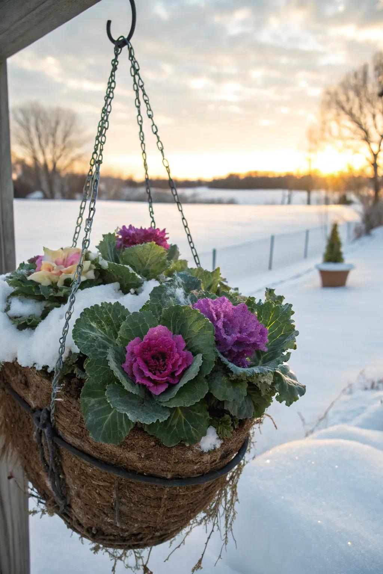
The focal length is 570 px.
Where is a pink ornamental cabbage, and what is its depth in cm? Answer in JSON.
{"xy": [234, 329], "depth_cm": 78.9}
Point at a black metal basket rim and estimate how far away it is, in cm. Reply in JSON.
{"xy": [130, 473], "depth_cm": 78.7}
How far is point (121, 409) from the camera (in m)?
0.750
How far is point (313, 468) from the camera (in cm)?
111.2
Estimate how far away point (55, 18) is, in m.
0.869
